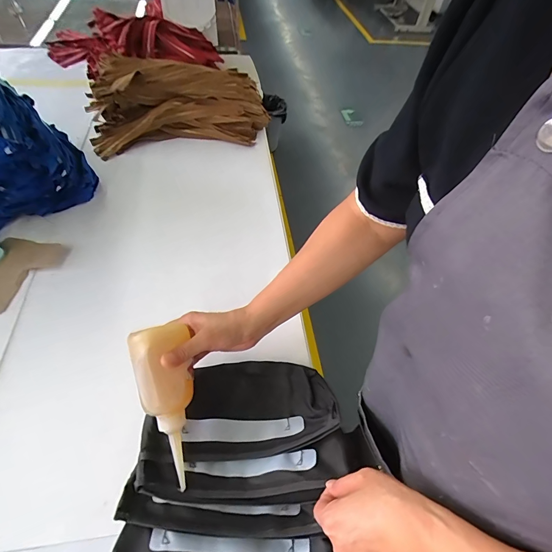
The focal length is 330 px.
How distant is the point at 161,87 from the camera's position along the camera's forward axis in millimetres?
825

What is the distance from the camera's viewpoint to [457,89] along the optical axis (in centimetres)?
20.4

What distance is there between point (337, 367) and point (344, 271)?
2.068ft

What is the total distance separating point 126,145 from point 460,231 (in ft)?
2.666

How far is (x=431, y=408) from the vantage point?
0.246 m

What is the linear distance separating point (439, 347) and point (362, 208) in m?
0.205

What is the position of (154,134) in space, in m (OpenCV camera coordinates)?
(-0.304, -0.353, 0.820)

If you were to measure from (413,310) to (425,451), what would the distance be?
0.130 meters

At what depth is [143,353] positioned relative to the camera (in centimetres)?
35.7

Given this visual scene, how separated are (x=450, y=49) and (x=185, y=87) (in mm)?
790

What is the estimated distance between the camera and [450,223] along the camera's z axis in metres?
0.200

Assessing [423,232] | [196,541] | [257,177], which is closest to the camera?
[423,232]

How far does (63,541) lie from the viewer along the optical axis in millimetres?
364

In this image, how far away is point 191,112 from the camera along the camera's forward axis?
0.824m

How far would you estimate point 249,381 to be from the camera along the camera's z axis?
462mm

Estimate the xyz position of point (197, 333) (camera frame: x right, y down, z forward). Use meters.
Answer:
(-0.093, 0.068, 0.389)

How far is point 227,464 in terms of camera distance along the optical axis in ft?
1.274

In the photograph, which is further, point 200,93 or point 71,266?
point 200,93

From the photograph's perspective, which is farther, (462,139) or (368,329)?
(368,329)

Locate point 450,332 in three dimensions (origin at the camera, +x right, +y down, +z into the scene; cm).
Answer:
(10.7, 3.4, 20.1)

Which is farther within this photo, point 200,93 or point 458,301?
point 200,93

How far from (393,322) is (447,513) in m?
0.145

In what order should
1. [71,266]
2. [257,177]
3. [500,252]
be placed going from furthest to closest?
[257,177], [71,266], [500,252]
